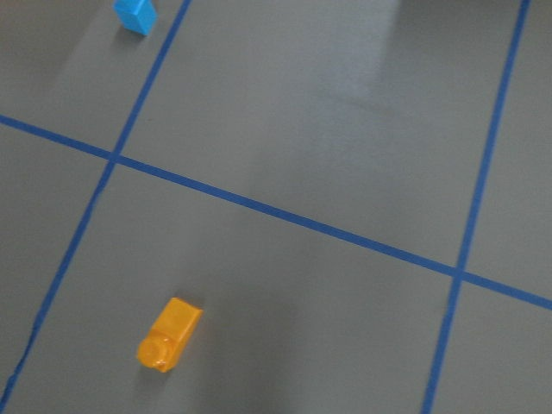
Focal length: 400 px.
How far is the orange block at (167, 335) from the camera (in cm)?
36.7
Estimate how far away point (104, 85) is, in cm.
48.0
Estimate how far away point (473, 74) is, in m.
0.47
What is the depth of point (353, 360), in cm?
40.4
